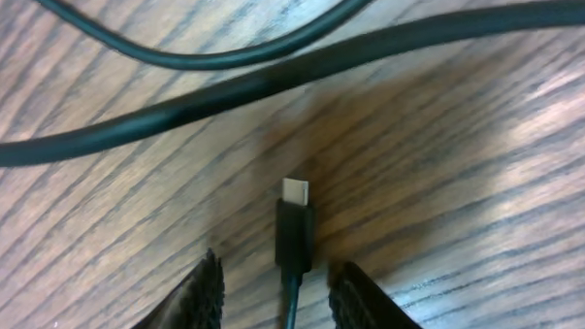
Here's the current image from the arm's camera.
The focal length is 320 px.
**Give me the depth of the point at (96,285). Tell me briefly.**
Approximately 116mm.

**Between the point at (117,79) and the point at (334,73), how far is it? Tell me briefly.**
Around 68mm.

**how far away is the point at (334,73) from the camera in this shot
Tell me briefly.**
Roughly 88mm.

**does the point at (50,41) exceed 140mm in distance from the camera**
nope

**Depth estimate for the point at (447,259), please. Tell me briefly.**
Its depth is about 95mm.

